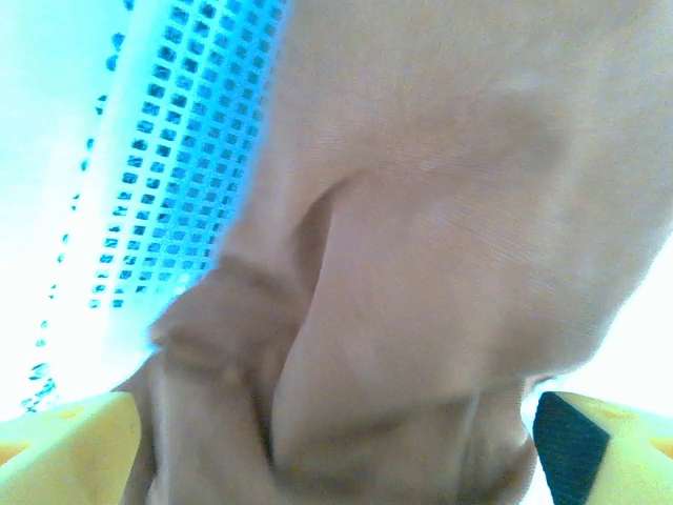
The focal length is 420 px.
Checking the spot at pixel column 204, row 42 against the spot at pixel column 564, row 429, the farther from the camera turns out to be the spot at pixel column 204, row 42.
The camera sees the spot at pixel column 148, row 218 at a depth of 265 mm.
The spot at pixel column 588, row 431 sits 75 mm from the camera.
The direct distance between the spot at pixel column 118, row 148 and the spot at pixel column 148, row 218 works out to 48 mm.
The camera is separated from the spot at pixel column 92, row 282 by 256 mm.
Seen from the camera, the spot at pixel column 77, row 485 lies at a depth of 73 mm.
